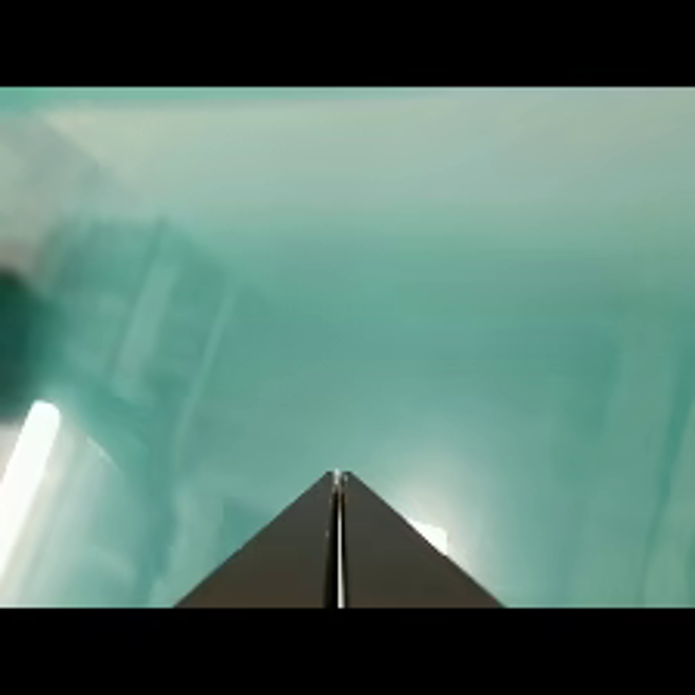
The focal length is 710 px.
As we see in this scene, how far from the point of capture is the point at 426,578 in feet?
0.36

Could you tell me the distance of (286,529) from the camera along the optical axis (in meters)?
0.13

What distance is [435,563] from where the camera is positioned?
0.12 metres

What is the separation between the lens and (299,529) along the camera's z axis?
0.433 ft

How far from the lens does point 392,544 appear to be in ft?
0.41

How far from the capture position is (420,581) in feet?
0.36

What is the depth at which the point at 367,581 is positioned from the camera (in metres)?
0.12

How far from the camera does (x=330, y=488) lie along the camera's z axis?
0.15m
